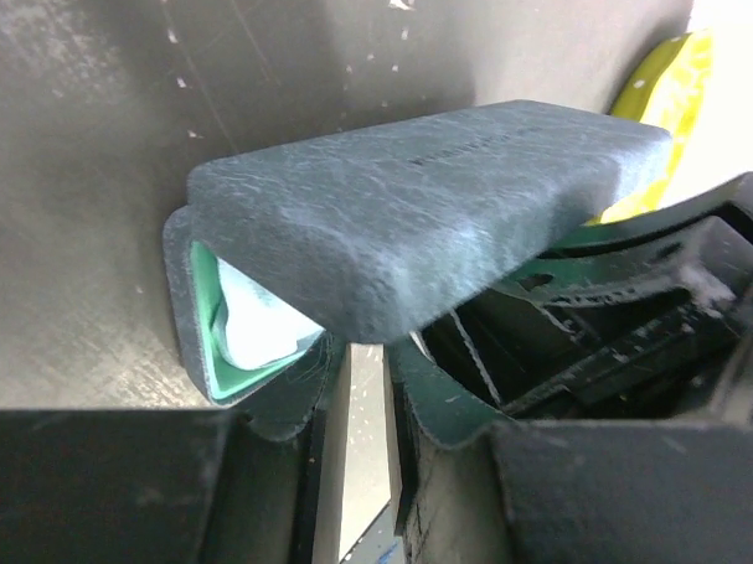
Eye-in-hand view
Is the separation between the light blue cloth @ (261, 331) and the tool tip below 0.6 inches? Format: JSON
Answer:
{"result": false}
